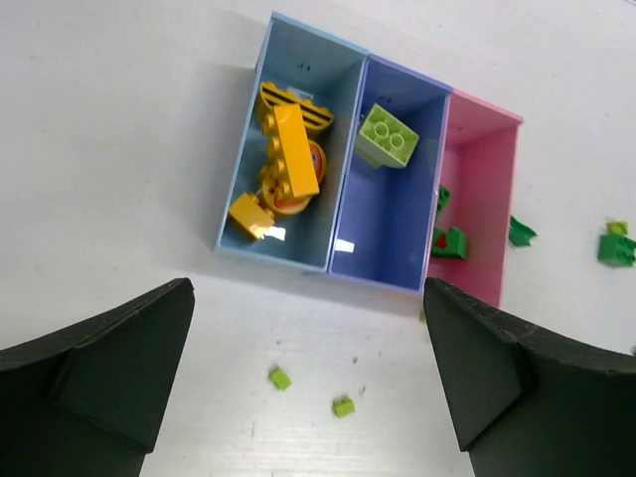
Q: In a list sorted by decreasing x-coordinate, would an object exactly at the image centre come before or after the pink bin at column 480, row 143?
A: After
Q: Which side edge of the image is the pink bin at column 480, row 143 not close to, right or left?
A: Left
Q: Would a small leftward step of the gripper, as seen by the wrist camera, shrink its side-to-side gap to the yellow-orange lego at column 252, row 219?
A: Yes
